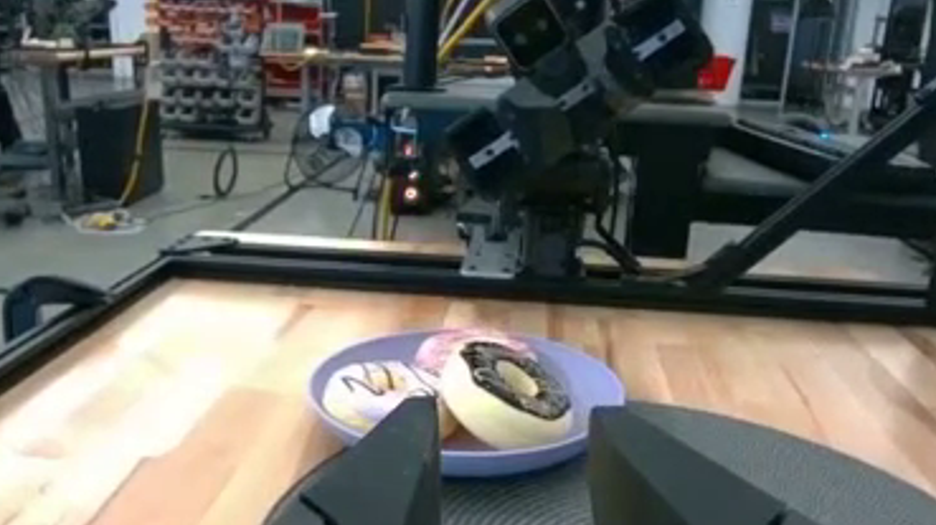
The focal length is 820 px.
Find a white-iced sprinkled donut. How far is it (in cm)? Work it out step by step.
Location: (508, 401)
Opposite edges: (444, 375), (569, 423)
Apparent size = √((569 - 444)² + (423 - 375)²) = 134 px
True size ≈ 7.5 cm
Distance from the camera = focal length · true size / apparent size = 820 · 7.5 / 134 = 45.9 cm
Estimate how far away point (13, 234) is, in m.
3.127
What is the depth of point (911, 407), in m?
0.541
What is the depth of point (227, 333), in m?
0.644
